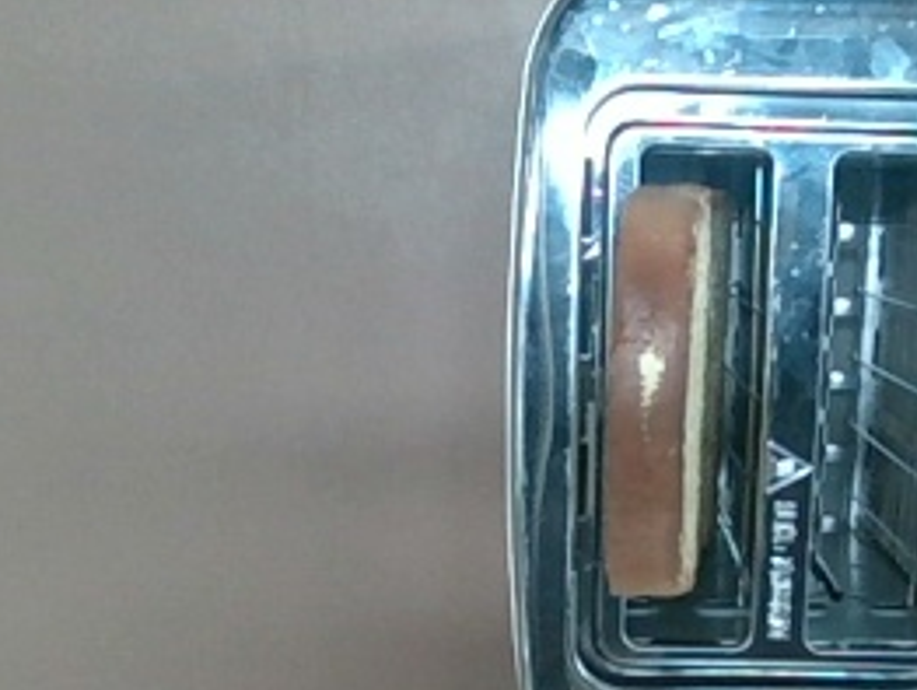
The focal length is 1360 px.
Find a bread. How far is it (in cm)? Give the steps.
Pixel: (673, 387)
Edges: (653, 598), (669, 185)
Size in pixels = √((669 - 653)² + (598 - 185)²) = 413 px
Real size ≈ 10.6 cm
Distance from the camera = focal length · real size / size in pixels = 1360 · 10.6 / 413 = 34.9 cm
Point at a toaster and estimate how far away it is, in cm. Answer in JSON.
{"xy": [796, 369], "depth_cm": 37.2}
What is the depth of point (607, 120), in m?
0.356
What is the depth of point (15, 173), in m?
0.534
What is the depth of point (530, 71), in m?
0.358
